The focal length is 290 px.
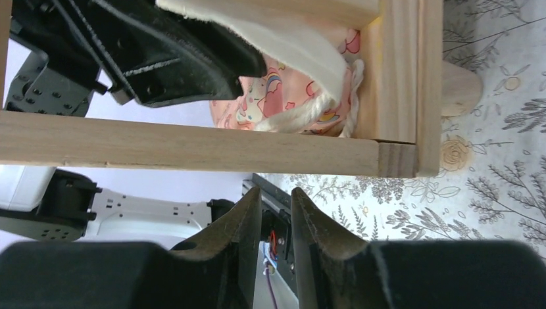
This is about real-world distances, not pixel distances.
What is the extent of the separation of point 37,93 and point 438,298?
32.2 centimetres

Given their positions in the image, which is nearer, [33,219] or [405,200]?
[405,200]

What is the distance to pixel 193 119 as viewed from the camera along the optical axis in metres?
0.83

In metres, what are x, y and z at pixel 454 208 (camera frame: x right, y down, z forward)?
(0.147, 0.044, 0.226)

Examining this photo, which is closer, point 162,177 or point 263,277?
point 263,277

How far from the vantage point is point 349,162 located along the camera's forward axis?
0.420 feet

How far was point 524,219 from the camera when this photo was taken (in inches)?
7.06

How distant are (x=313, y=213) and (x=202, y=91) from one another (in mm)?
94

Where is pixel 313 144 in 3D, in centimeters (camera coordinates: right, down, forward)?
(1.8, -0.4, 12.3)

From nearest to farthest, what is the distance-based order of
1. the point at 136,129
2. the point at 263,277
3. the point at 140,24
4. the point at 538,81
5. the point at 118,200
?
the point at 136,129
the point at 140,24
the point at 538,81
the point at 118,200
the point at 263,277

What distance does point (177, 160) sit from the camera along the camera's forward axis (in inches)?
4.23

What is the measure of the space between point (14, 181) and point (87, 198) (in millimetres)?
116

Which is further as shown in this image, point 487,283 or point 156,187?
point 156,187

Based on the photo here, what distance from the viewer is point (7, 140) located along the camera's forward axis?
0.299 ft

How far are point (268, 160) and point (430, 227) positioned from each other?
200mm

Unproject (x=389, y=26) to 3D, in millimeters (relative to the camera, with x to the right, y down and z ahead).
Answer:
(58, -64, 140)

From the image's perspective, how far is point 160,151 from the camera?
0.347 ft

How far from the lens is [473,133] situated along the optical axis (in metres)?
0.21

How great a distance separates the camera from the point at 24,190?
1.168ft

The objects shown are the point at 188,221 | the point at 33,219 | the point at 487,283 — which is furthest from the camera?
the point at 188,221

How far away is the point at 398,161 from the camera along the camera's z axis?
0.14m

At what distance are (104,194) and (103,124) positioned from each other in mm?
435

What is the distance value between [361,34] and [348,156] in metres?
0.07
